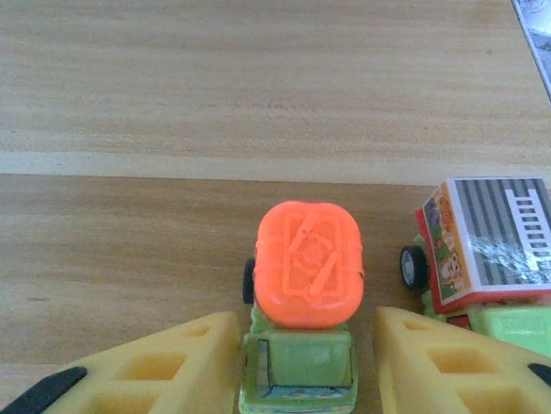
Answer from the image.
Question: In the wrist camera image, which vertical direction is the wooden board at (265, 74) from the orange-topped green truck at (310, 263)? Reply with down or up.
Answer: Up.

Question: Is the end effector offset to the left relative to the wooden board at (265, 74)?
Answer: No.

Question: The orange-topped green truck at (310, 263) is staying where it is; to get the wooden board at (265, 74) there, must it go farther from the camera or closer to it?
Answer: Closer.

